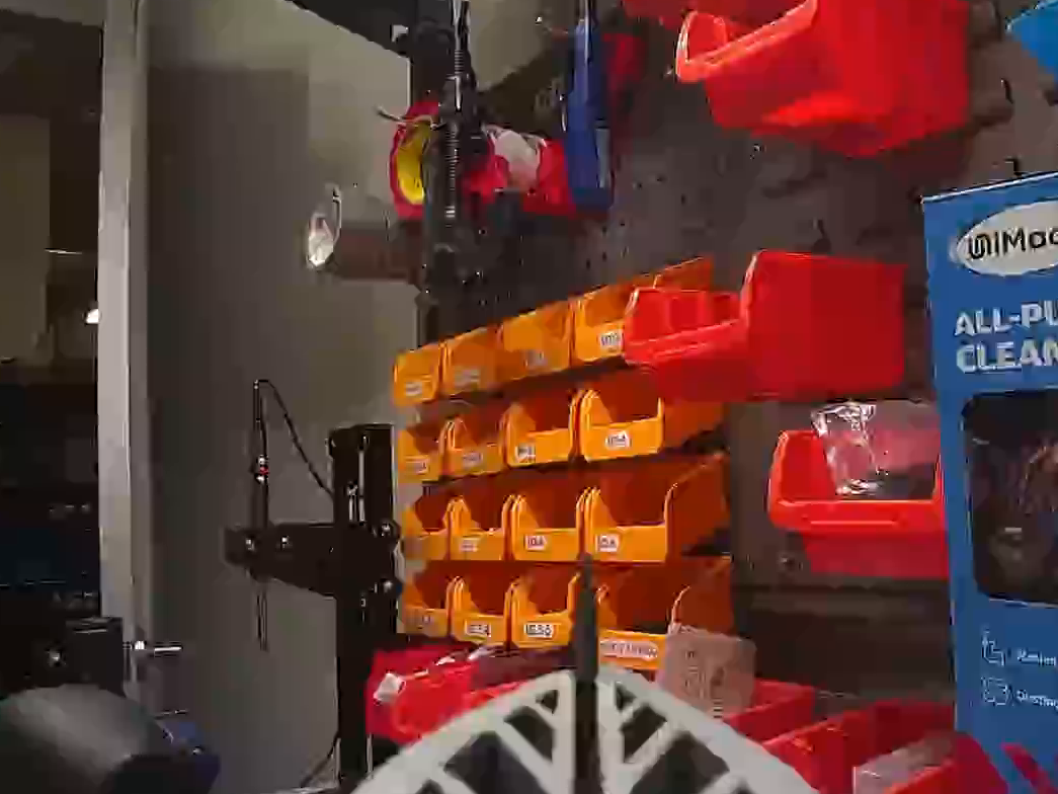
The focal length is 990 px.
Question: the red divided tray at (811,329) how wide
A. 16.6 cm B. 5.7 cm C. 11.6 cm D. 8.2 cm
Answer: D

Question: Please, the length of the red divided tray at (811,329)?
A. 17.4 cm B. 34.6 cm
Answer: A

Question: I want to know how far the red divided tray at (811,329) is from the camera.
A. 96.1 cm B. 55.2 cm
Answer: B

